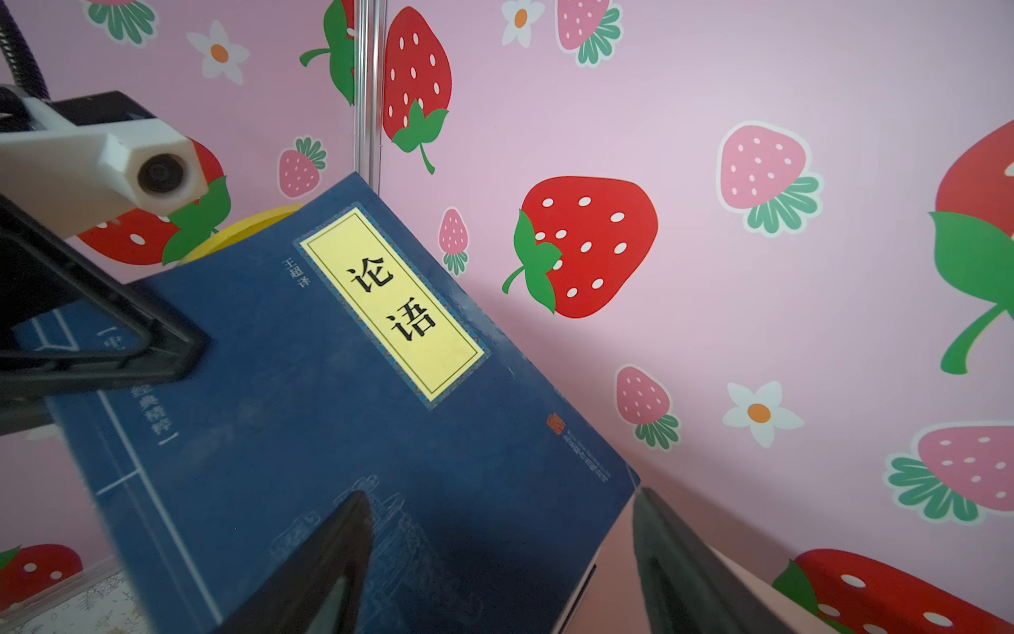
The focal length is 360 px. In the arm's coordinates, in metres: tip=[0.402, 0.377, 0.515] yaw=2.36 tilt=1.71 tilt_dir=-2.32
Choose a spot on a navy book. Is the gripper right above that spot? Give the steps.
Navy book: at (357, 381)
Where the gripper would land: (473, 618)
Offset right in the image ≈ -0.056 m
Offset up in the image ≈ 0.052 m
Image right, in the arm's axes = (cos(yaw), sin(yaw)) = (cos(2.36), sin(2.36)) = (-0.710, 0.704)
Image up, in the arm's axes = (-sin(yaw), cos(yaw)) = (-0.704, -0.710)
Move = offset right · image right + offset up · image up = -0.056 · (-0.710, 0.704) + 0.052 · (-0.704, -0.710) = (0.003, -0.076) m
Goal = tip + move = (0.402, 0.377) + (0.003, -0.076) = (0.405, 0.301) m
Distance to move = √(0.003² + (-0.076)²) = 0.076 m
Lined up (within 0.02 m)? 0.076 ≥ 0.02, so no
